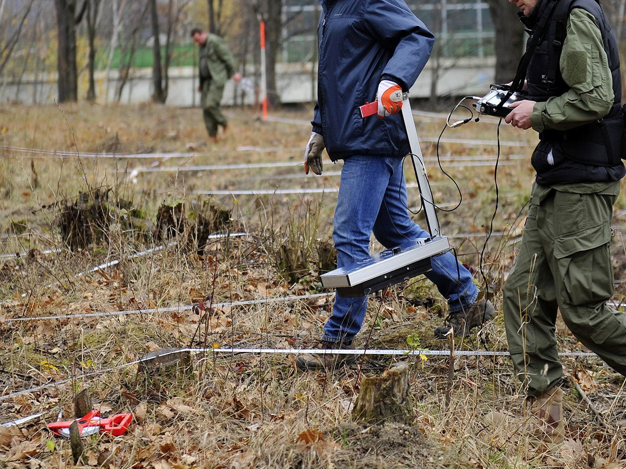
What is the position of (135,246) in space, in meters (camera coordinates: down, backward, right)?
(0.09, -6.04, -1.25)

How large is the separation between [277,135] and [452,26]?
101 feet

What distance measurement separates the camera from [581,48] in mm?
3543

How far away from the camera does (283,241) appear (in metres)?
6.10

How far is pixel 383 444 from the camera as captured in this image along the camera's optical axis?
3322 millimetres

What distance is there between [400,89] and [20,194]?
547 centimetres

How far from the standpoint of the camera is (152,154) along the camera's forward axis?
36.4 feet

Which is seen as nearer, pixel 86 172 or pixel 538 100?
pixel 538 100

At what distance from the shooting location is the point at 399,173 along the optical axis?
4678 millimetres

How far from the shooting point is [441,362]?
4.65m

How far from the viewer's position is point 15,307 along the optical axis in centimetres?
519

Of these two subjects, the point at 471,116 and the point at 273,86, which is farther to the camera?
the point at 273,86

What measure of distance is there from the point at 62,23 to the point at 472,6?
23.3m

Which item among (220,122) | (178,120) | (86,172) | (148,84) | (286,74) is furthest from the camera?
(148,84)

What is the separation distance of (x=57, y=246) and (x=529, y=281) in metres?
3.51

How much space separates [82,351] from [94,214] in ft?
6.27

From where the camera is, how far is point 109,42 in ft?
165

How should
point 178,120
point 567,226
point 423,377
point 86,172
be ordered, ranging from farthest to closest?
1. point 178,120
2. point 86,172
3. point 423,377
4. point 567,226

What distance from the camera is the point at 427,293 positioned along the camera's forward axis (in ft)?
19.3

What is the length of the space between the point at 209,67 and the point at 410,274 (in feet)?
35.5

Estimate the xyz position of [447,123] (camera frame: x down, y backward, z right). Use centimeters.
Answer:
(-56, -437, 67)

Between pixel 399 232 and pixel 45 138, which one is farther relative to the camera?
pixel 45 138

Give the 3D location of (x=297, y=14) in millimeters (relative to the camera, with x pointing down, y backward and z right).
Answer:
(-8137, -31653, -554)
